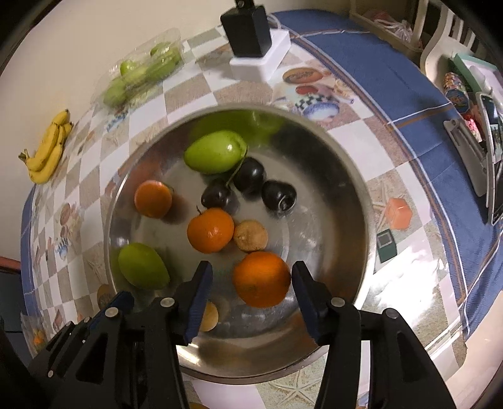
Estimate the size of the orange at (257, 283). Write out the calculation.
Physical span ≈ 3.6 cm
Edge pixels: (242, 299), (282, 259)
Span in the image = √((282 − 242)² + (299 − 259)²) = 57 px
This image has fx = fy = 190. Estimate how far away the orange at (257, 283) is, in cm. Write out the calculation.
Distance from the camera = focal length × physical span / span in the image = 190 × 3.6 / 57 = 12.0 cm
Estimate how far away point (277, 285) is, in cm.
11.1
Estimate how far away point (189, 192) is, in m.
0.178
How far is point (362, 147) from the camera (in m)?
0.154
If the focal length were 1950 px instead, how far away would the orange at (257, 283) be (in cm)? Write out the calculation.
Distance from the camera = focal length × physical span / span in the image = 1950 × 3.6 / 57 = 123.2 cm
